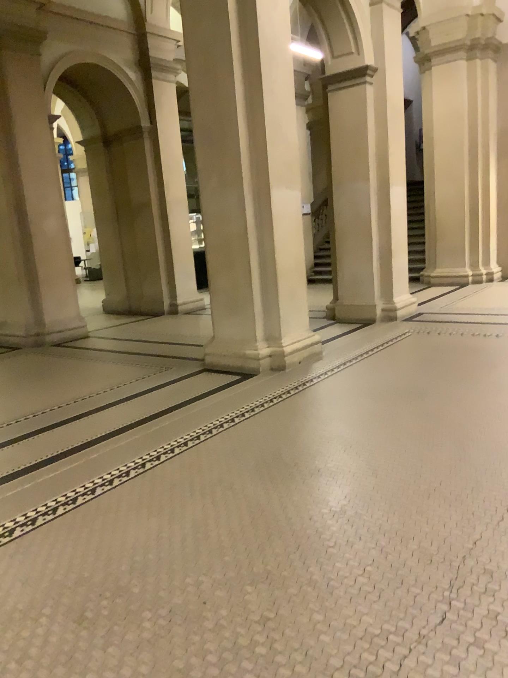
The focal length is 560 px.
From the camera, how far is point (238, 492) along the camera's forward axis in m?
3.02

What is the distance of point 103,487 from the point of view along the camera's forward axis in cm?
323

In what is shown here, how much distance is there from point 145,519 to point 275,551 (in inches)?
29.0

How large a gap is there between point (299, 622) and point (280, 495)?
3.17 feet

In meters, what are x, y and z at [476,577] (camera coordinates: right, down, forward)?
(0.85, 0.93, 2.15)

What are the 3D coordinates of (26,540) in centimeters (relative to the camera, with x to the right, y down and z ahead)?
(-109, 100, 271)

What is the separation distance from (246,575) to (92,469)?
1.56 metres

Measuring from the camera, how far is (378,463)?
3.22 m

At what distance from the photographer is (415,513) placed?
8.65 ft

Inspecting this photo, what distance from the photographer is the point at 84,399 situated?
498 cm

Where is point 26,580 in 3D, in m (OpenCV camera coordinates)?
(-0.96, 1.05, 2.38)

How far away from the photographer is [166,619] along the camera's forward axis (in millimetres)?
2066

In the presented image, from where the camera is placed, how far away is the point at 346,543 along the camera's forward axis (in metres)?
2.45

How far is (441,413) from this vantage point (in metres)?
3.94

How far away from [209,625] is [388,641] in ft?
2.06

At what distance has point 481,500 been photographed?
271cm
